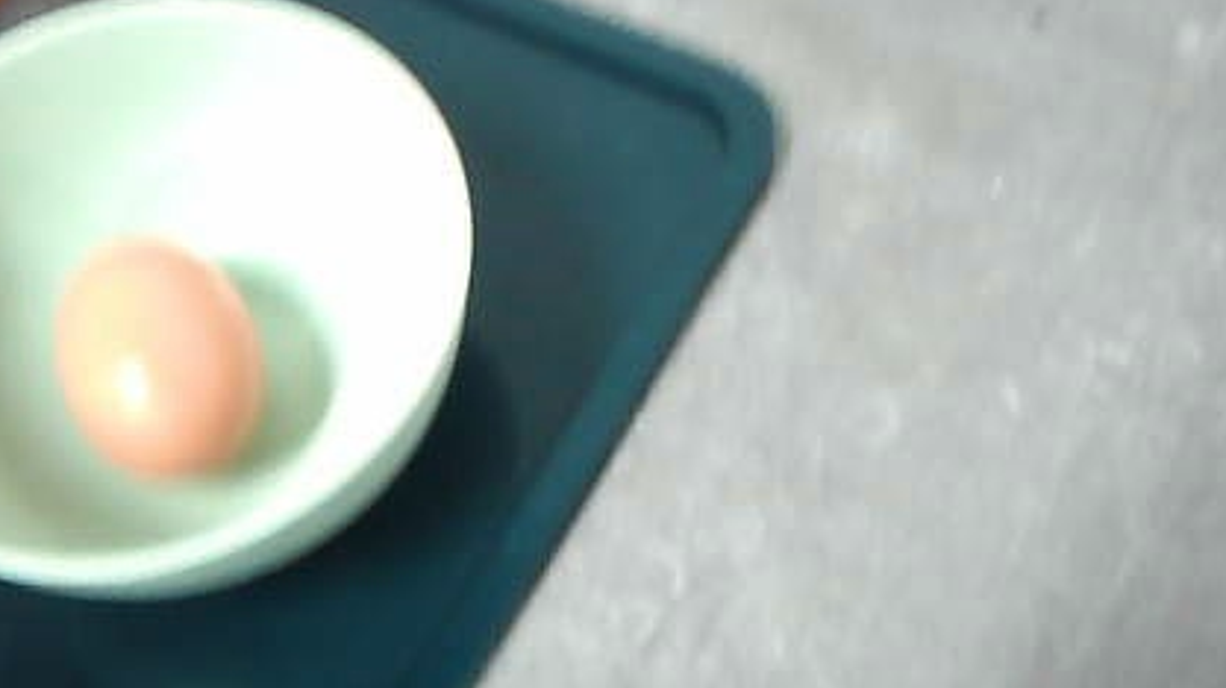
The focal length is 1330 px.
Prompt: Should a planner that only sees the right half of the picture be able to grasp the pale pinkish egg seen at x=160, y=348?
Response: no

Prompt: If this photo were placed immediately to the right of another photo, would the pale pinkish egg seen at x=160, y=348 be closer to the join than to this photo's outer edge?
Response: yes

